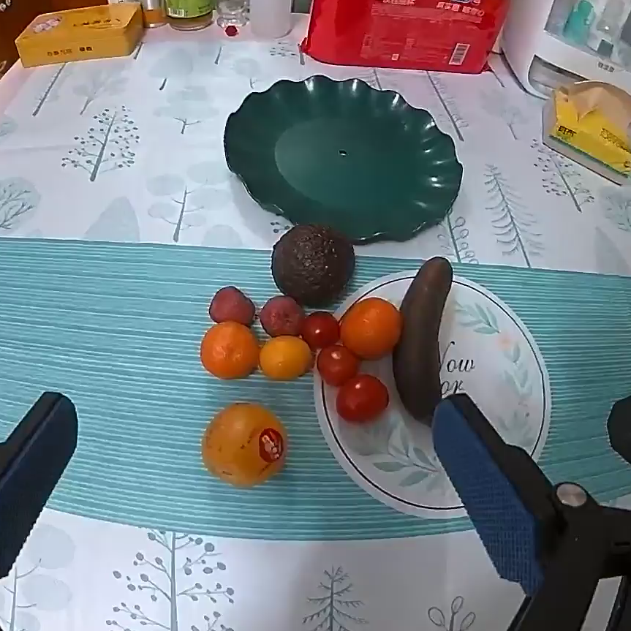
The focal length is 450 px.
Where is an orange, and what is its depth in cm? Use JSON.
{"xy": [229, 350], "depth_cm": 29.4}
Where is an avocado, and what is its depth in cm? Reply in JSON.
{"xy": [311, 257], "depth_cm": 31.3}
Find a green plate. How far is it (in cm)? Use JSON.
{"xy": [344, 155], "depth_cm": 44.1}
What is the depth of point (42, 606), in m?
0.216
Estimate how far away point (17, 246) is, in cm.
38.0
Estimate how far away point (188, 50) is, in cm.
57.6
